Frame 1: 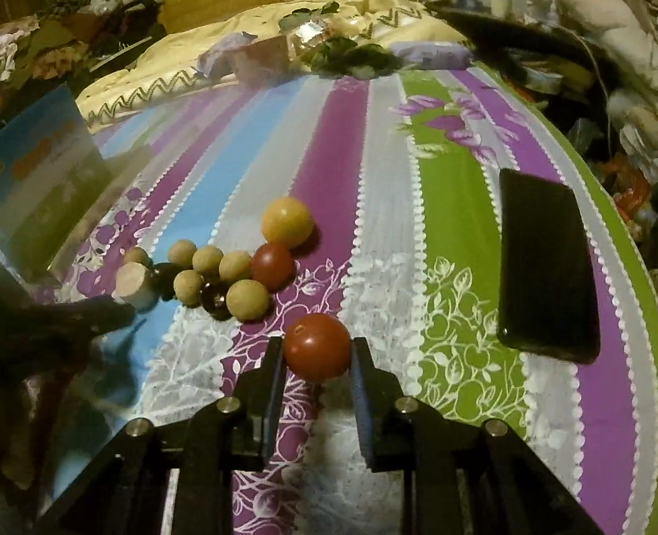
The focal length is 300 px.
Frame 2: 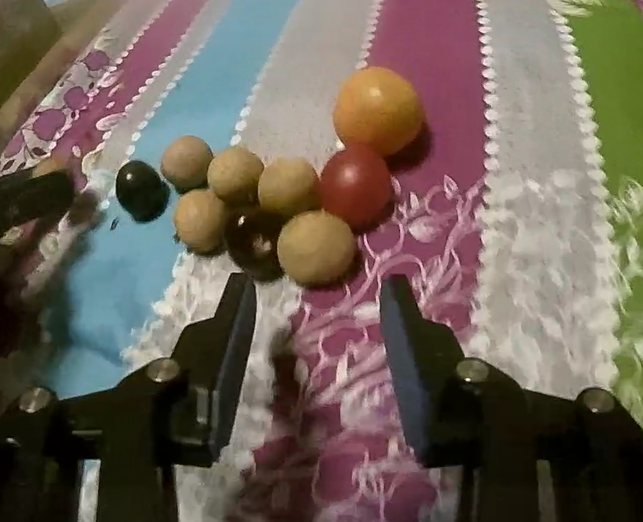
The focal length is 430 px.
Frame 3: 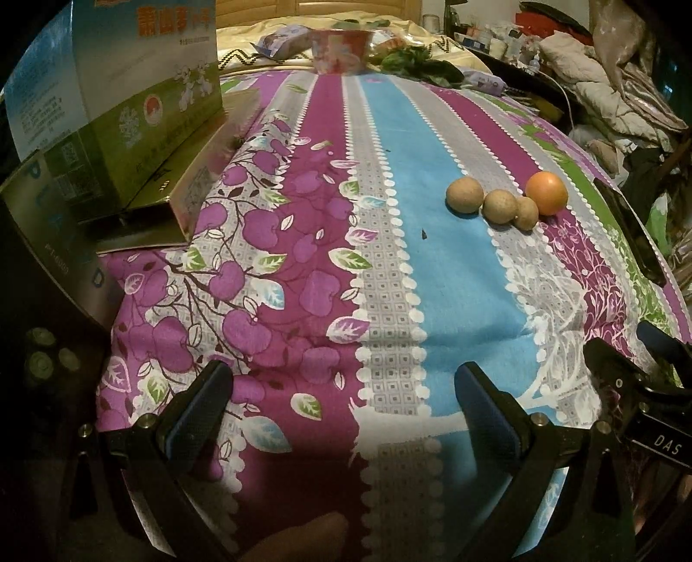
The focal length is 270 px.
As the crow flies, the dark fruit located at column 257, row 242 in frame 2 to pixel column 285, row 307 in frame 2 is 2.6 centimetres.
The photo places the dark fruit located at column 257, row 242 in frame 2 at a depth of 16.0 centimetres.
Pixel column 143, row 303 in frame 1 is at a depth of 19.5 centimetres.
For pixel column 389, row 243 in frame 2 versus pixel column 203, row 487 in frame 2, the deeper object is pixel column 389, row 243 in frame 2.
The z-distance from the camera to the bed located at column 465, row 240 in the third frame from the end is 19.2 centimetres.
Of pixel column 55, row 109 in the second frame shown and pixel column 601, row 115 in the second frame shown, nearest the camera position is pixel column 601, row 115 in the second frame shown.
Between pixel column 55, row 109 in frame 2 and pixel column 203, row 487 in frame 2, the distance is 25.5 centimetres.
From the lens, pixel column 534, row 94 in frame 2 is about 17.1 centimetres away.
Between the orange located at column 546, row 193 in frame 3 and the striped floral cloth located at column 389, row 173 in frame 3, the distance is 12.5 centimetres.
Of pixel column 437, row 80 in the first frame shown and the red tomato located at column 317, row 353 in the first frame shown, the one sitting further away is pixel column 437, row 80 in the first frame shown.
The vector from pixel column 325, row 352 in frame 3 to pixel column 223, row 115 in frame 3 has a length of 21.1 centimetres.
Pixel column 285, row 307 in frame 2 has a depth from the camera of 15.6 centimetres.
